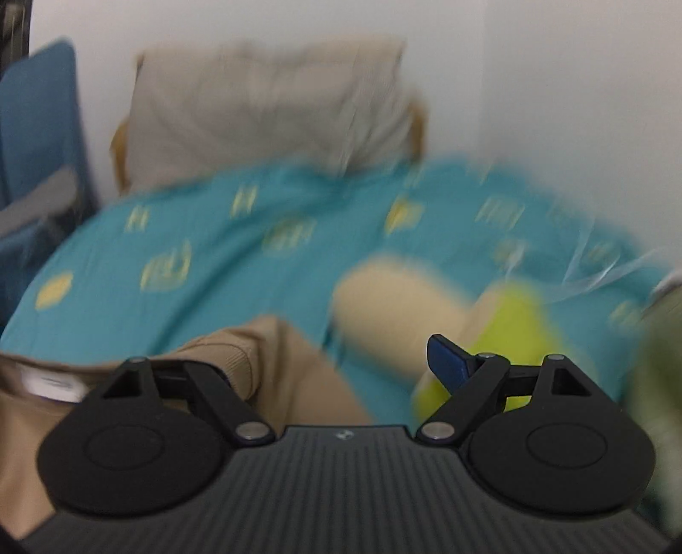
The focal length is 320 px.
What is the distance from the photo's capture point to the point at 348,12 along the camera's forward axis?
0.655m

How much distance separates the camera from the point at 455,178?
591 millimetres

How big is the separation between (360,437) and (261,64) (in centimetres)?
74.6

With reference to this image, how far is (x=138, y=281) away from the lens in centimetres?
29.1

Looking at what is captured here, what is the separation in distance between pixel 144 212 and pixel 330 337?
15.83 inches

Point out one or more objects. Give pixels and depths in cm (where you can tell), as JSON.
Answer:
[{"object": "tan garment", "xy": [290, 367]}, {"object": "white label", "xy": [51, 386]}, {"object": "yellow-green cloth", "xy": [512, 333]}, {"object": "cream roll", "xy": [392, 307], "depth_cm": 19.4}]

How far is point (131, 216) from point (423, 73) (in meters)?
0.826

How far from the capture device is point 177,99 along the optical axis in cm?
53.7

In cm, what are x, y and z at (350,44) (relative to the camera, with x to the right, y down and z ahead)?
(0.9, -53.8, 63.7)

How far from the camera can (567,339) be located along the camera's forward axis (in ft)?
0.769

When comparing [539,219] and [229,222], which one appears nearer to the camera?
[229,222]

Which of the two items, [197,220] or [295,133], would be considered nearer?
[197,220]

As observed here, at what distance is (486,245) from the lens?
37.6 centimetres

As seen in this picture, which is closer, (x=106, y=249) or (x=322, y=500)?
(x=322, y=500)

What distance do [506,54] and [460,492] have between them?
3.329 ft

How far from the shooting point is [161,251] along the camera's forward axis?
339 mm

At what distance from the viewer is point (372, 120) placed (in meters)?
0.638

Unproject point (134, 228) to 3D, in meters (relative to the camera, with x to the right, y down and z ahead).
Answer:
(-0.318, -0.054, 0.396)
